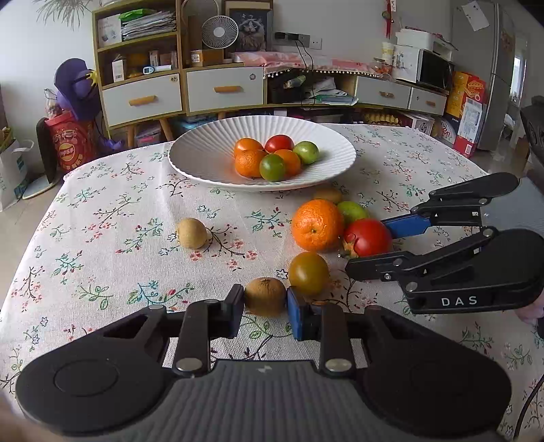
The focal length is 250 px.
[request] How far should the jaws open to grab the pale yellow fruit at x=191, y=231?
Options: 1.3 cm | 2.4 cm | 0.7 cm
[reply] 2.4 cm
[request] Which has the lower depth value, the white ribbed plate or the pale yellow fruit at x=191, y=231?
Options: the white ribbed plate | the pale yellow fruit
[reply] the pale yellow fruit
